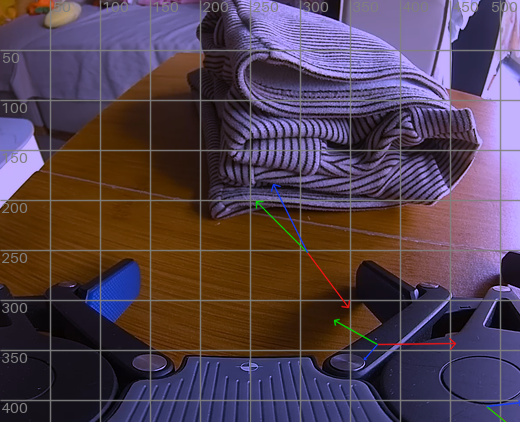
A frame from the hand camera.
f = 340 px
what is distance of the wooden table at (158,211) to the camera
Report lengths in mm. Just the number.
189

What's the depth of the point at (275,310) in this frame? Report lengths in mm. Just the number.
146

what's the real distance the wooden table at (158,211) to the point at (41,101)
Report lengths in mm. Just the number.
1192

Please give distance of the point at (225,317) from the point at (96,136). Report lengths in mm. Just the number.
190

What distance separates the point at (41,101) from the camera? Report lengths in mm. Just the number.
1016

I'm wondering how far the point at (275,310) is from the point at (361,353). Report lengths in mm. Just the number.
81

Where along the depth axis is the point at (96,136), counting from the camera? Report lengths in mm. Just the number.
246

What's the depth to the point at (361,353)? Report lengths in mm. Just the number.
68

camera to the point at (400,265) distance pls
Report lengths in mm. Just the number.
166

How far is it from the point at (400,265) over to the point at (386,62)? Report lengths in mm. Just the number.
118

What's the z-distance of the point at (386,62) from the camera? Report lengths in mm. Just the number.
178

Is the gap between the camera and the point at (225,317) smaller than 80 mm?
nope

